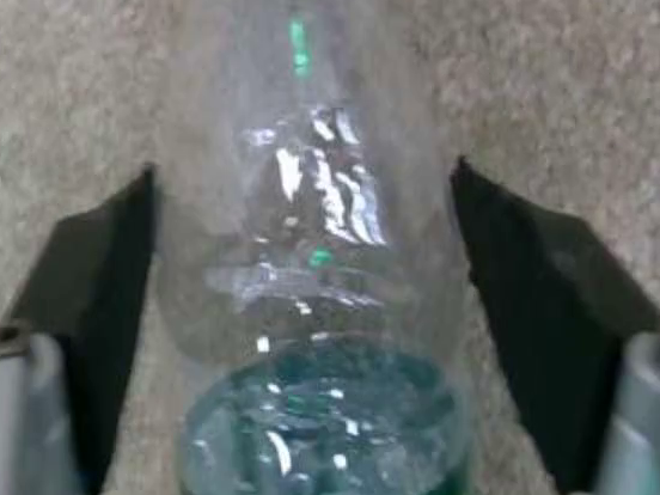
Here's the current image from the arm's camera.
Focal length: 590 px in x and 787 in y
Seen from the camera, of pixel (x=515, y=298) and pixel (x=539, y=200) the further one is pixel (x=539, y=200).
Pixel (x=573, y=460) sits 0.09 metres from the camera.
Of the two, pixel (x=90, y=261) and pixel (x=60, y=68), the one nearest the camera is pixel (x=90, y=261).
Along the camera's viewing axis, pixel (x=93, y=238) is 0.10 metres out.
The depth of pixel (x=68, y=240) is 0.10 metres.
